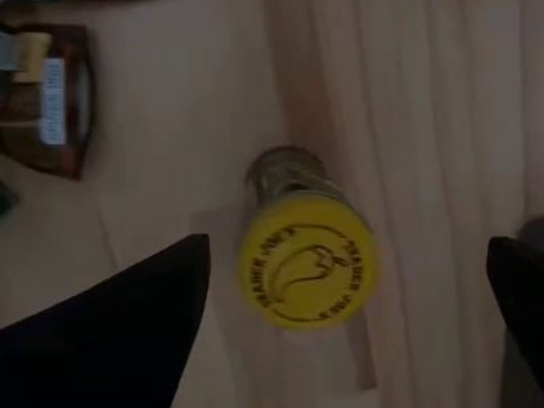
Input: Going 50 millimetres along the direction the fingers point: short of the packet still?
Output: yes
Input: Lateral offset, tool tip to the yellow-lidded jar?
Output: Close to 13 millimetres left.
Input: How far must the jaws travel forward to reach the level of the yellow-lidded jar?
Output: Around 17 millimetres to go.
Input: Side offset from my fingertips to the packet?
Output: About 144 millimetres left, I think.
